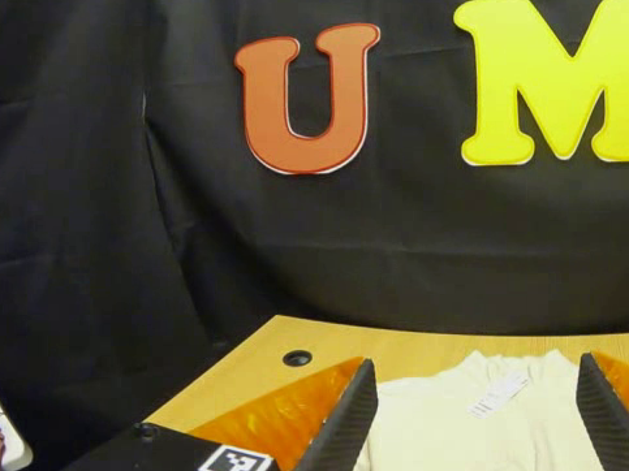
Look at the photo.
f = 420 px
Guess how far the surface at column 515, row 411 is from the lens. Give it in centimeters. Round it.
Estimated at 47 cm.
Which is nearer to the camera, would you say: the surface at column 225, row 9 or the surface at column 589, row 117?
Looks like the surface at column 589, row 117.
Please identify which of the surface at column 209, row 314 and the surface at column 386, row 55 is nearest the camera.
The surface at column 386, row 55 sits closer.
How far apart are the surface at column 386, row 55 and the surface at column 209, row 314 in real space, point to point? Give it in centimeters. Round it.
I'd say 80 cm.
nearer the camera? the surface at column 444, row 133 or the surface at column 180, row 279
Should be the surface at column 444, row 133.
